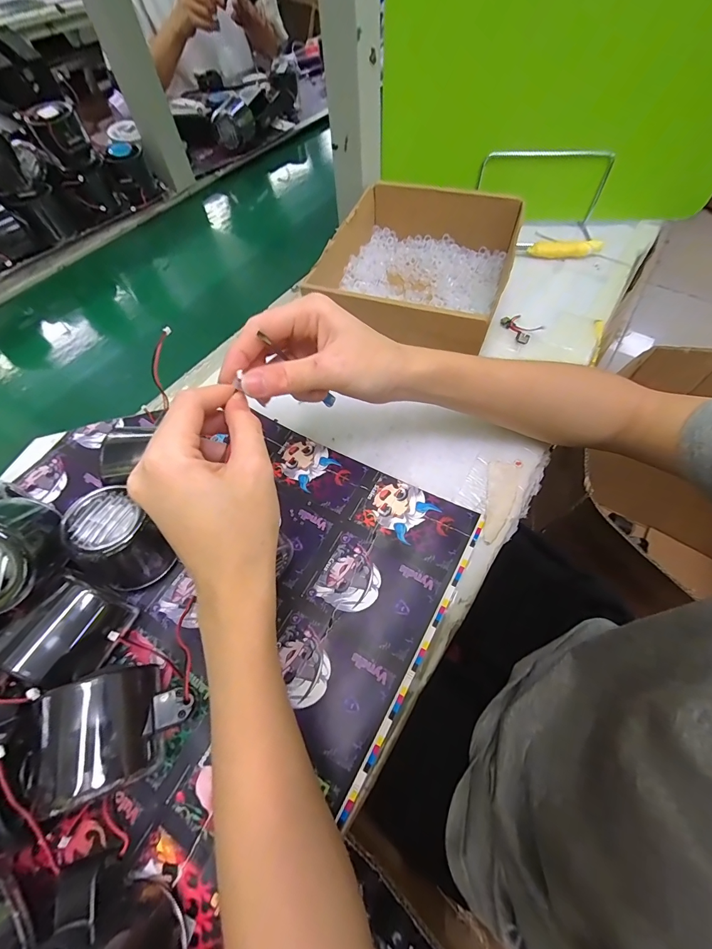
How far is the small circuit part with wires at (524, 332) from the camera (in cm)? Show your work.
Opposite edges: (502, 317), (527, 343)
True span ≈ 3.8 cm
Span in pixels = √((527 - 502)² + (343 - 317)²) = 36 px
Focal length ≈ 370 px
Distance = focal length × true span / span in pixels = 370 × 3.8 / 36 = 39.1 cm
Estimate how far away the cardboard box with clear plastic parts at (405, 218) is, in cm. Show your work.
Opposite edges: (327, 244), (505, 286)
True span ≈ 19.2 cm
Span in pixels = √((505 - 327)² + (286 - 244)²) = 183 px
Distance = focal length × true span / span in pixels = 370 × 19.2 / 183 = 38.8 cm
